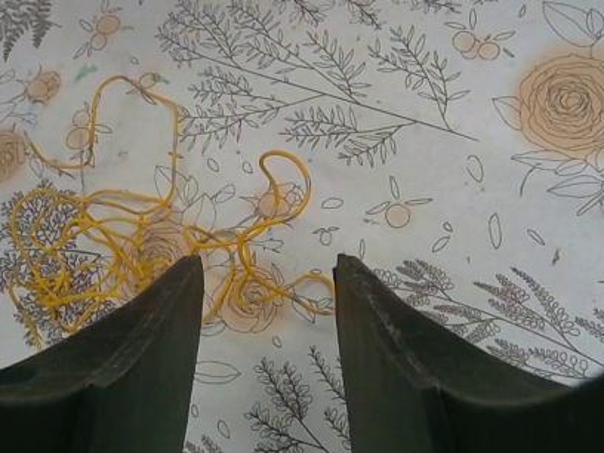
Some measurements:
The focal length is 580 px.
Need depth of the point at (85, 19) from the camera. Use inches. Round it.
11 inches
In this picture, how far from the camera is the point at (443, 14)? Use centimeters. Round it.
24 centimeters
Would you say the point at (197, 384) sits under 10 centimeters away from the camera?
nope
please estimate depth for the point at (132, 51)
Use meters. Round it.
0.27 meters
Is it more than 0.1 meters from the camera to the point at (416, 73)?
yep
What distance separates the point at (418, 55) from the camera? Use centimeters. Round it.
24 centimeters
